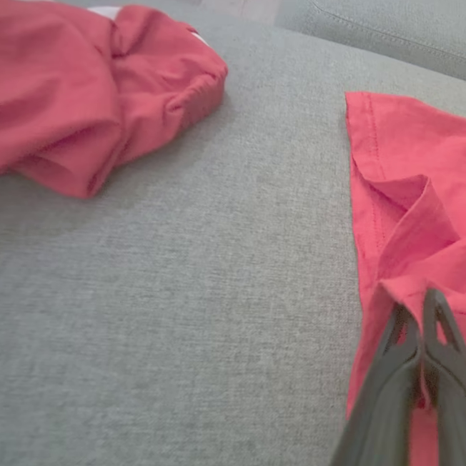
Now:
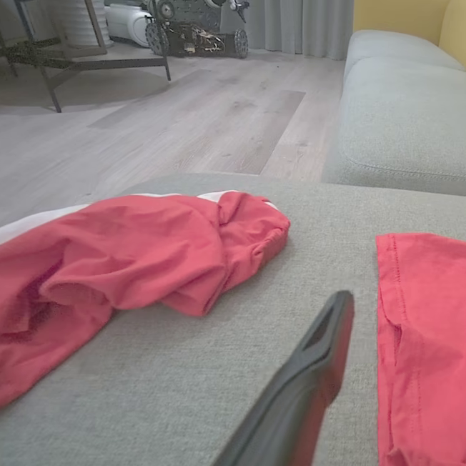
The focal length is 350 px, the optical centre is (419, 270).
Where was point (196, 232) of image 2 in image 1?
[72, 61]
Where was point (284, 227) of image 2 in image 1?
[218, 75]
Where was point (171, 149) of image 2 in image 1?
out of view
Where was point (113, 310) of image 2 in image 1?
out of view
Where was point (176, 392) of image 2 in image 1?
[45, 315]
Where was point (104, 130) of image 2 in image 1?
out of view
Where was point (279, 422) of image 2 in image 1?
on the gripper
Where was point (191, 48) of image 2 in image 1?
out of view
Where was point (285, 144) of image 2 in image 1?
out of view
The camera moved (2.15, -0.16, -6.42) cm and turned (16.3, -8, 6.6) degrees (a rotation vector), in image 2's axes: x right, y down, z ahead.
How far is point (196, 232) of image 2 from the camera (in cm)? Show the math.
Match in image 1: (72, 61)
Lens distortion: too large to triangulate
Depth by eye ≈ 24.3 cm
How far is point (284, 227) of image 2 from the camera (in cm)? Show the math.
Match in image 1: (218, 75)
Lens distortion: too large to triangulate
Depth by eye ≈ 28.9 cm
